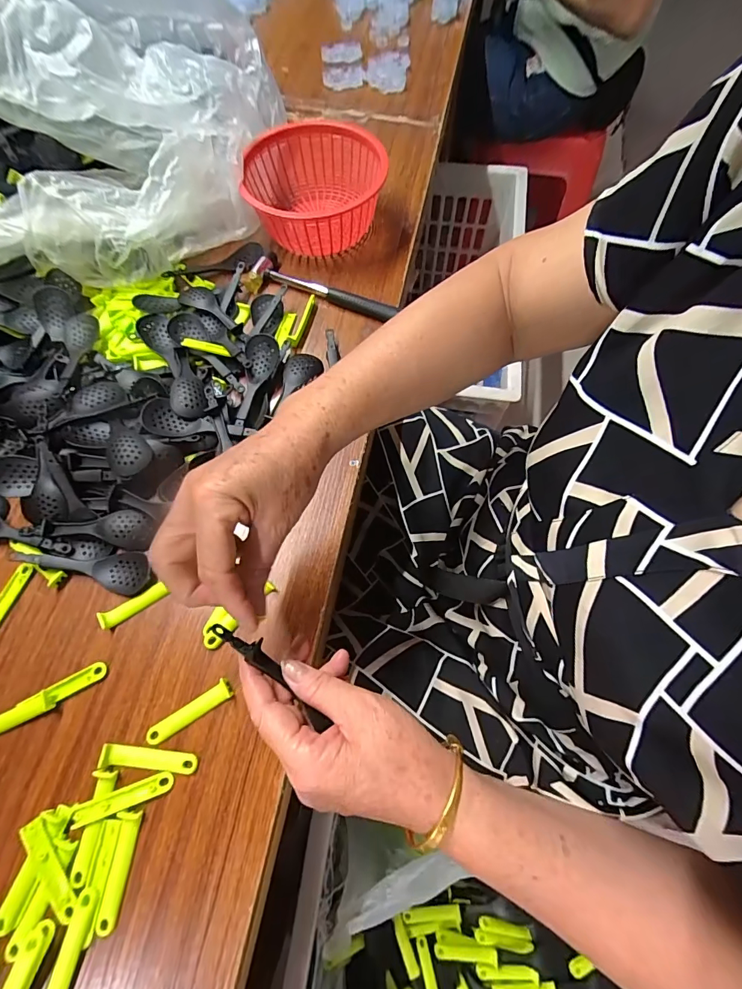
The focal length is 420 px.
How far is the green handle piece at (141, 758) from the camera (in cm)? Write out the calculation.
Edges: (99, 756), (198, 763)
Physical size ≈ 8.1 cm
Size in the image = √((198 - 99)² + (763 - 756)²) = 99 px
Distance = focal length × physical size / size in the image = 420 × 8.1 / 99 = 34.4 cm
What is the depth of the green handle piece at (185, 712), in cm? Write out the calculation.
Edges: (146, 743), (230, 685)
Physical size ≈ 8.7 cm
Size in the image = √((230 - 146)² + (743 - 685)²) = 102 px
Distance = focal length × physical size / size in the image = 420 × 8.7 / 102 = 35.8 cm
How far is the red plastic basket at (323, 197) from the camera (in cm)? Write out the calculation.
Edges: (240, 181), (385, 181)
Physical size ≈ 18.7 cm
Size in the image = 385 - 240 = 145 px
Distance = focal length × physical size / size in the image = 420 × 18.7 / 145 = 54.2 cm
